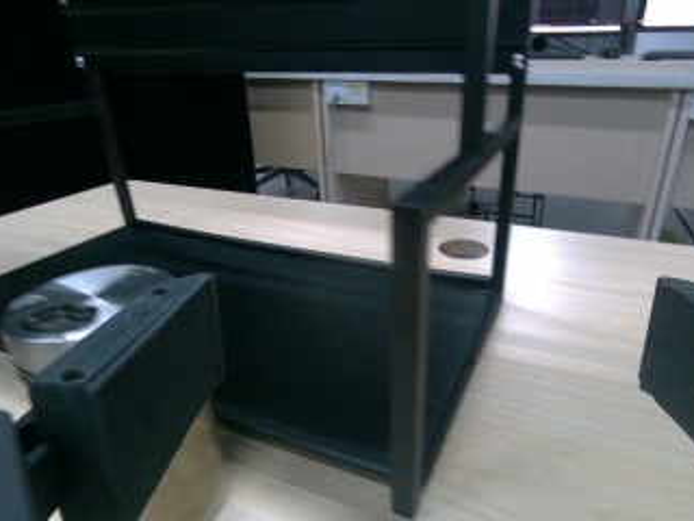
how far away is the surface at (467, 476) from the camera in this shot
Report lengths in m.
0.158

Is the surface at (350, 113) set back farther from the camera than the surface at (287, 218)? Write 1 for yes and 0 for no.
1

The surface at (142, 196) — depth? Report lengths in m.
0.509

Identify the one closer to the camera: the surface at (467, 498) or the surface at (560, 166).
surface at (467, 498)

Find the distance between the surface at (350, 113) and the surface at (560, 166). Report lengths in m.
0.585

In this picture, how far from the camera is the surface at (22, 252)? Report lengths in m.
0.384

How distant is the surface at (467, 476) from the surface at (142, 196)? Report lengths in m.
0.455

